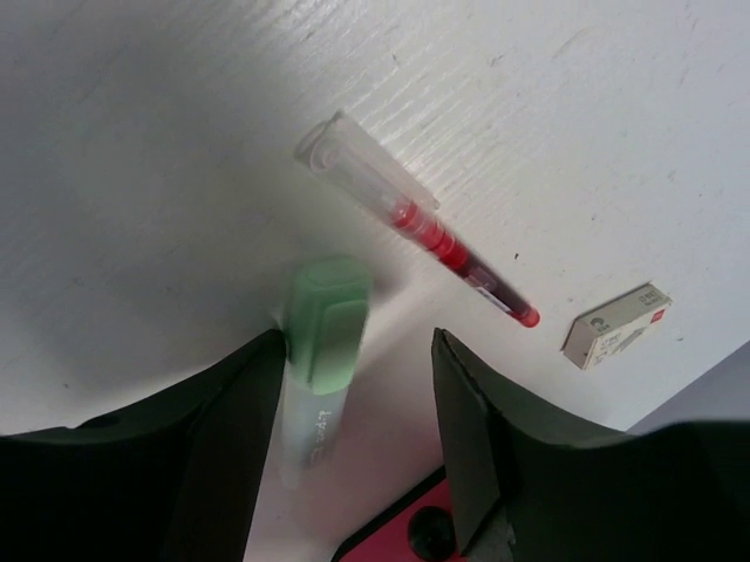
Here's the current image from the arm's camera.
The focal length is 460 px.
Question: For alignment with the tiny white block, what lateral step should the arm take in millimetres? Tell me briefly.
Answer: Roughly 134 mm to the right.

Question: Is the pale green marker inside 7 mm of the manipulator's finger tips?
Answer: no

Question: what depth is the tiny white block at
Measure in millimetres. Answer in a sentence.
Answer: I'd estimate 241 mm.

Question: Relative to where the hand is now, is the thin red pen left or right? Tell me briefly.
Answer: Right, as far as I can tell.

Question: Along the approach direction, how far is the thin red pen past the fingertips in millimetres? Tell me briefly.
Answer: About 17 mm.

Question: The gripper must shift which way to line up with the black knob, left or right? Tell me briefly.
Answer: Right.

